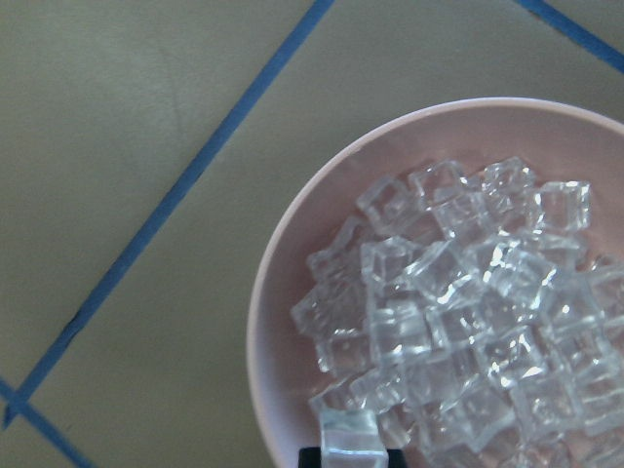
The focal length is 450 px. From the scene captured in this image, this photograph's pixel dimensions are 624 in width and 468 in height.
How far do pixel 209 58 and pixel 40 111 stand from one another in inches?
4.76

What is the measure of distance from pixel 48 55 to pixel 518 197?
310 mm

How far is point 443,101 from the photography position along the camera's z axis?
27.9 cm

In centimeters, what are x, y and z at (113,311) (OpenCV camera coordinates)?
(-12.9, 5.1, 29.1)

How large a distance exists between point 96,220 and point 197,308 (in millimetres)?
89

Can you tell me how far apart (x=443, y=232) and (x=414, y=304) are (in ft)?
0.13

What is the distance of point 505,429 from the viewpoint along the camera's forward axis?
0.21 meters

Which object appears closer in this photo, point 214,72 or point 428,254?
point 428,254

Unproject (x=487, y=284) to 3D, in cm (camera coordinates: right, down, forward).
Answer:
(7.9, 2.3, 20.5)

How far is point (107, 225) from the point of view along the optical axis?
29.4 centimetres

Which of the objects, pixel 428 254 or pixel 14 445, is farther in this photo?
pixel 14 445

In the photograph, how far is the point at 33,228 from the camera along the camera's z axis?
29.9 cm

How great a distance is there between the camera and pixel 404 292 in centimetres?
21.4

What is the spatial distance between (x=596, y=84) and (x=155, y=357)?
1.050ft

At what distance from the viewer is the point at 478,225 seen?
8.52 inches

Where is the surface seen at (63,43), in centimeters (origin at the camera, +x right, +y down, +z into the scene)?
(-16.9, -12.8, 30.4)

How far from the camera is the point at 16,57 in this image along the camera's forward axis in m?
0.31

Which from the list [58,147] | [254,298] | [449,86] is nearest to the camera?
[254,298]

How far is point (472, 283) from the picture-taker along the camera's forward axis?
206 millimetres

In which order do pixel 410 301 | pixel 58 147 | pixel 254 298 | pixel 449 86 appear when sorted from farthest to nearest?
pixel 58 147 > pixel 449 86 > pixel 410 301 > pixel 254 298

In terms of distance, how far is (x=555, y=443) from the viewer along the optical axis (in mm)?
206

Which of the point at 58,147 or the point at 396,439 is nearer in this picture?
the point at 396,439

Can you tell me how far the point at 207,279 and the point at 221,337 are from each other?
38mm
